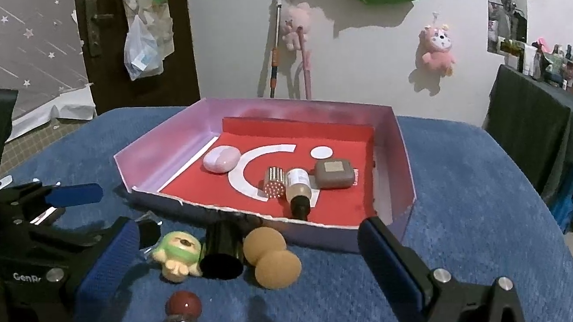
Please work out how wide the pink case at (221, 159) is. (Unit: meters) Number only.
0.050
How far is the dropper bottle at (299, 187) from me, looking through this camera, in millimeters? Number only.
276
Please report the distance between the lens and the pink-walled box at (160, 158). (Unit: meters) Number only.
0.371
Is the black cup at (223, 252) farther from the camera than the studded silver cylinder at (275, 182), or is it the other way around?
studded silver cylinder
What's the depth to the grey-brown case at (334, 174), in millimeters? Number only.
300
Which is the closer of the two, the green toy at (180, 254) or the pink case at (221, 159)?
green toy
